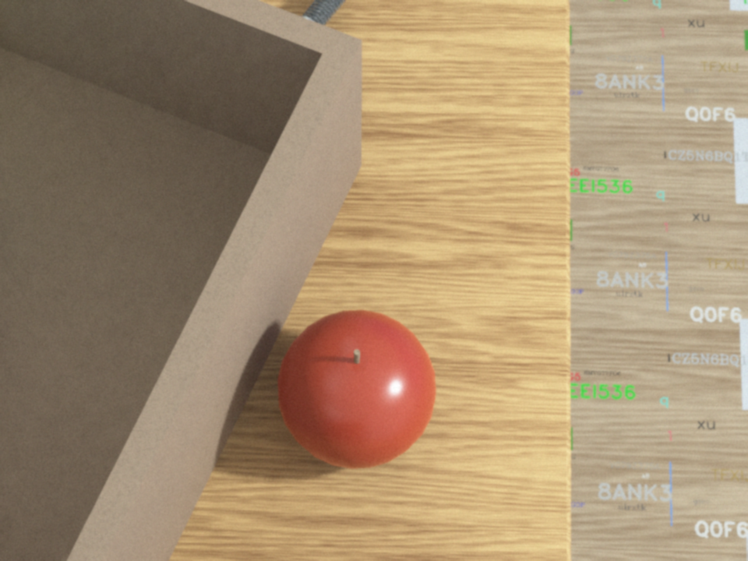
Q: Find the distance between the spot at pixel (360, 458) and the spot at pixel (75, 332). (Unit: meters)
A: 0.15
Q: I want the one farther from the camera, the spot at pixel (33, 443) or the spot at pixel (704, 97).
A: spot at pixel (704, 97)
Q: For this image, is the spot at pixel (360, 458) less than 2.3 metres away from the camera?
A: yes
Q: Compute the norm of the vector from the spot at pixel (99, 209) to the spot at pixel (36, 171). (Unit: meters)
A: 0.04
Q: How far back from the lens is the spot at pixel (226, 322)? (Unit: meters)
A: 1.09
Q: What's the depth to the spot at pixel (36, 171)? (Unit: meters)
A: 1.24
